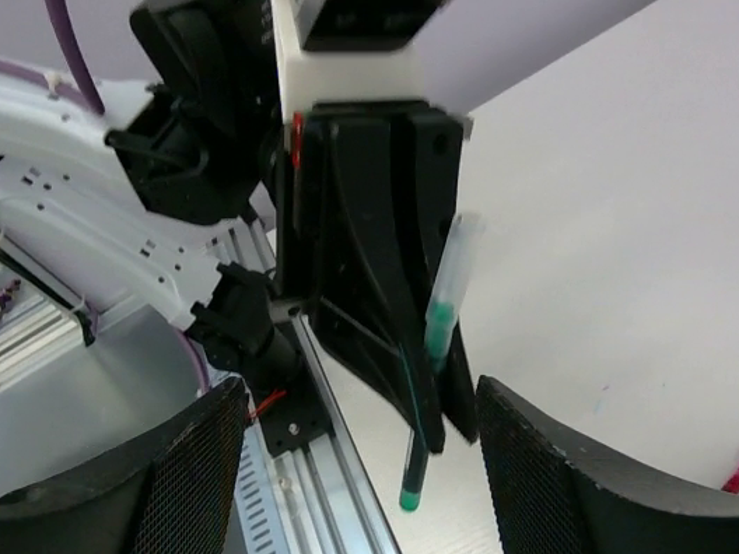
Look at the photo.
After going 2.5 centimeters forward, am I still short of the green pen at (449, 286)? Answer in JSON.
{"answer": true}
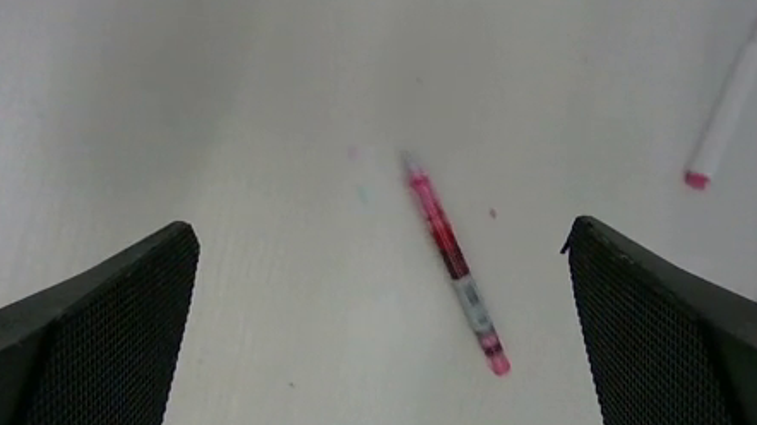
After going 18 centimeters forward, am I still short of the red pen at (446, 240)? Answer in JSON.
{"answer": false}
